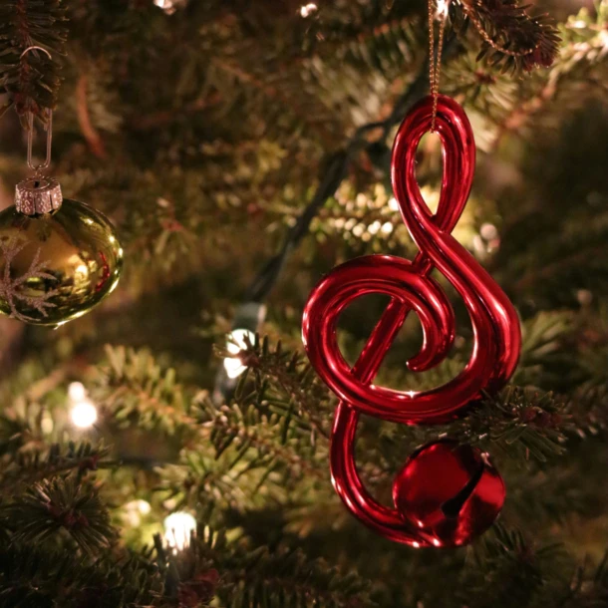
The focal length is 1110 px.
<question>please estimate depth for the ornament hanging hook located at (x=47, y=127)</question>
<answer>Around 0.321 meters.</answer>
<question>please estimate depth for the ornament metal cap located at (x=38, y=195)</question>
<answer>Around 0.317 meters.</answer>
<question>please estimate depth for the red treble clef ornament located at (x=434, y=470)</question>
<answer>Around 0.321 meters.</answer>
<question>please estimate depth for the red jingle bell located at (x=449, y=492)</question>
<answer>Around 0.319 meters.</answer>
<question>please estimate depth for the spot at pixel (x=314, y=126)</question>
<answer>Around 0.428 meters.</answer>
